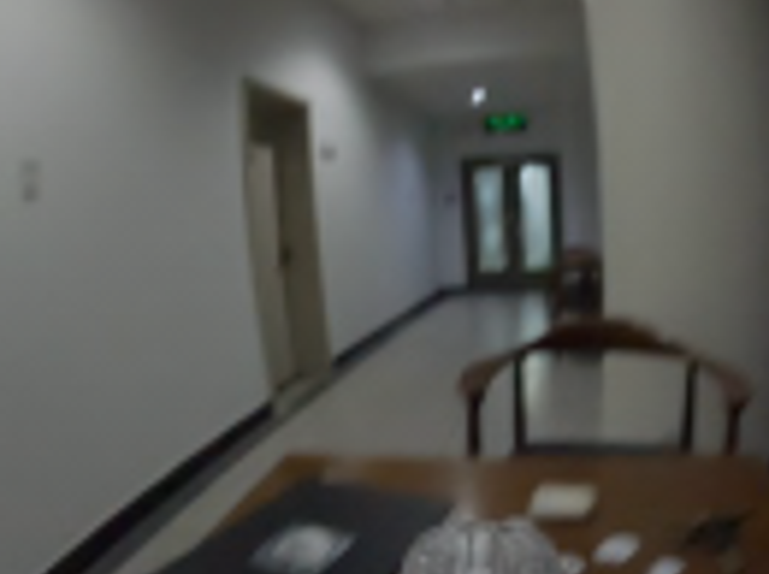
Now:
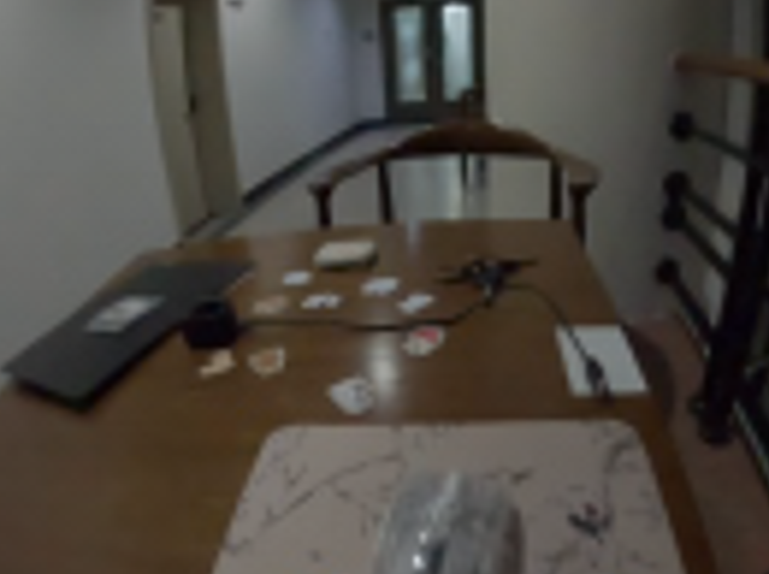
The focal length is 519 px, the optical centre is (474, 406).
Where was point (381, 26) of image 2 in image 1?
[462, 188]
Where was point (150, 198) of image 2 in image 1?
[243, 352]
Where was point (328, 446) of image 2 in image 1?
out of view
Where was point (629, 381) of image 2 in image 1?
out of view
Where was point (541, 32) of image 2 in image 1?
[663, 218]
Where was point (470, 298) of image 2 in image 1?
[712, 565]
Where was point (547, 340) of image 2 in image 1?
out of view
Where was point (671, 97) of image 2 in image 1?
out of view
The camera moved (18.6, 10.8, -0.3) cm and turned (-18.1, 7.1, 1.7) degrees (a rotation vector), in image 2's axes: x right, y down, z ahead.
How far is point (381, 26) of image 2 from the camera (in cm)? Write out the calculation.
Same point in image 1: (462, 188)
Lens distortion: too large to triangulate
Estimated depth ≈ 531.1 cm
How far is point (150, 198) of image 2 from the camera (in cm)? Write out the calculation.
Same point in image 1: (243, 352)
Lens distortion: too large to triangulate
Estimated depth ≈ 237.5 cm
